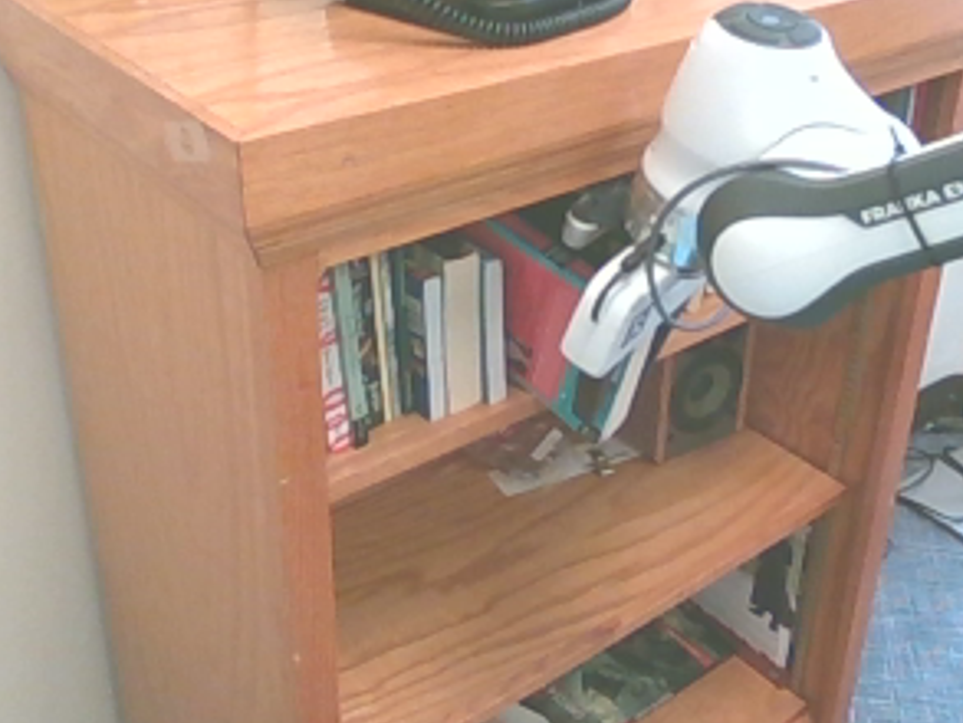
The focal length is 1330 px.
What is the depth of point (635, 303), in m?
0.881
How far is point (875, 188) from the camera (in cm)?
71.3
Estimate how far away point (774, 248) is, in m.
0.747
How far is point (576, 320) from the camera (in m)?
0.902
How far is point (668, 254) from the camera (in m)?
0.902
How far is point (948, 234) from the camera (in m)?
0.705
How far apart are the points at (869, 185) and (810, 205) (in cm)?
3.5
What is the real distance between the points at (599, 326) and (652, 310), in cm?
5.2
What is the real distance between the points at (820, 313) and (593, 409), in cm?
29.5
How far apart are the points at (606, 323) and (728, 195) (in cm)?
15.8
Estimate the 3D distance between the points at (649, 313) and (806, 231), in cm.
20.6
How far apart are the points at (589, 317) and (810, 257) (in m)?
0.196
